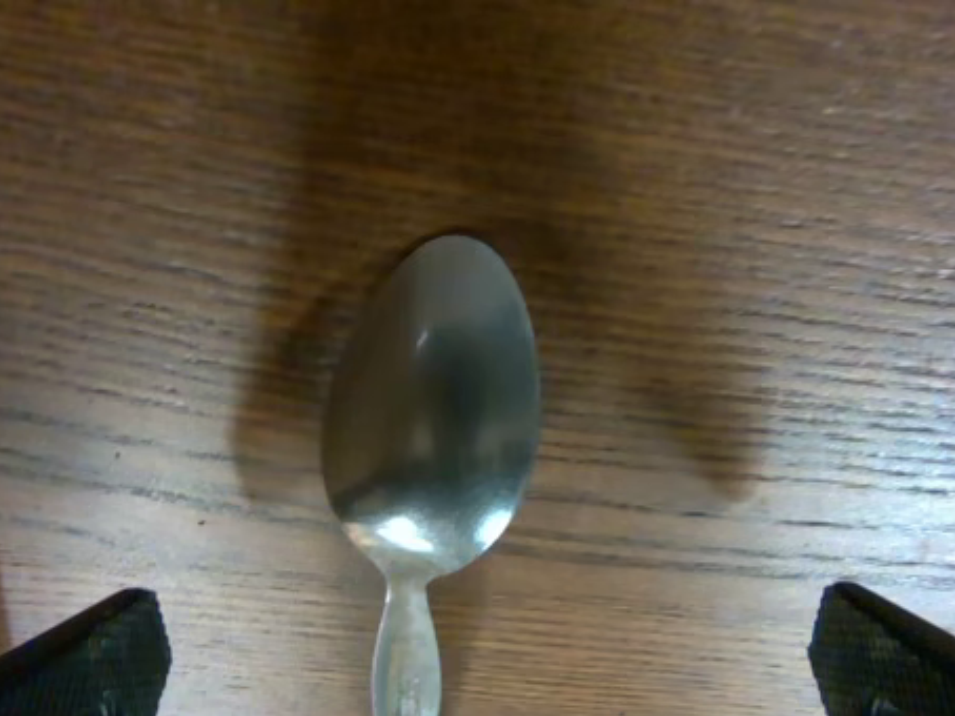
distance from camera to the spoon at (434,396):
0.085 metres
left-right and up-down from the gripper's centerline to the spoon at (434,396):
Left 0.006 metres / up 0.033 metres
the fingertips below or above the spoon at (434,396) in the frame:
Below
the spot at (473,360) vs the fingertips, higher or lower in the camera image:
Higher
